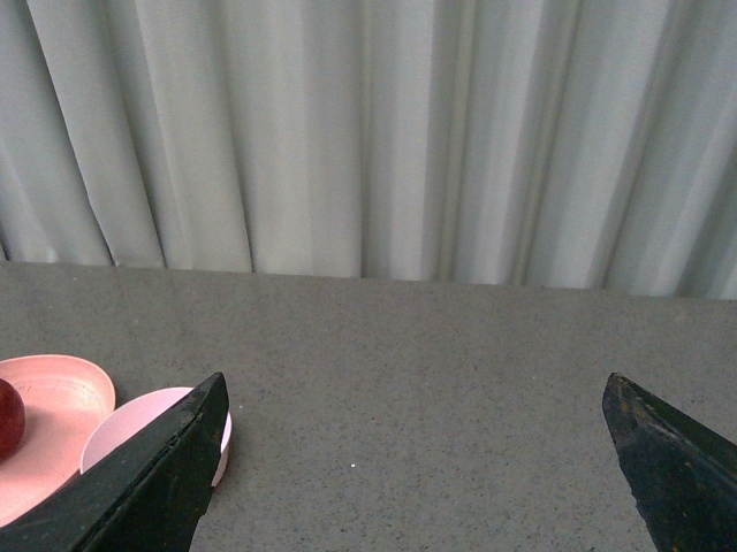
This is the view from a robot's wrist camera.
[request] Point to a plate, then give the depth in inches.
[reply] (52, 420), 18 inches
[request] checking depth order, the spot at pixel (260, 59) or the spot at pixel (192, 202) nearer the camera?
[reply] spot at pixel (260, 59)
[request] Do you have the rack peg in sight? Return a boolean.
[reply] False
